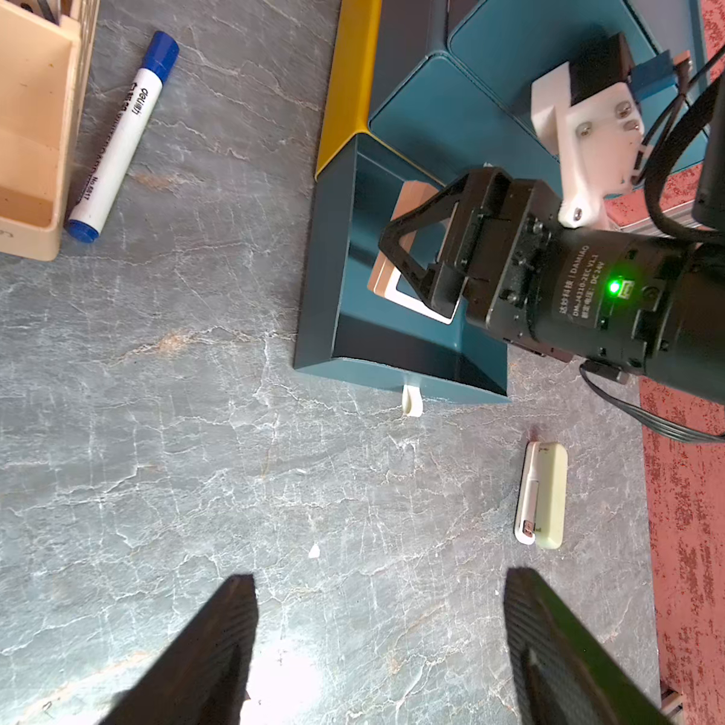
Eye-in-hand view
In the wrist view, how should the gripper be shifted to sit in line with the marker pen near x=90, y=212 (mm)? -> Needs 164 millimetres left and 54 millimetres up to point at the marker pen near x=90, y=212.
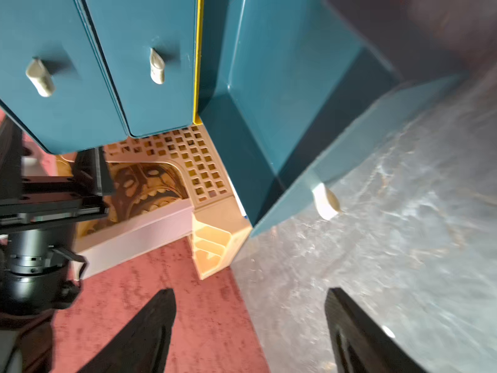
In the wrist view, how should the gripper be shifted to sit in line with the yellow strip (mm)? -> Needs 66 millimetres left and 33 millimetres up to point at the yellow strip.
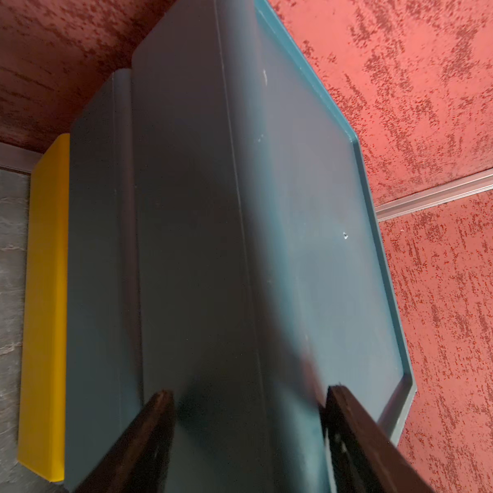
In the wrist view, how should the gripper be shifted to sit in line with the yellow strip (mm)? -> Needs 123 millimetres left and 74 millimetres down to point at the yellow strip.
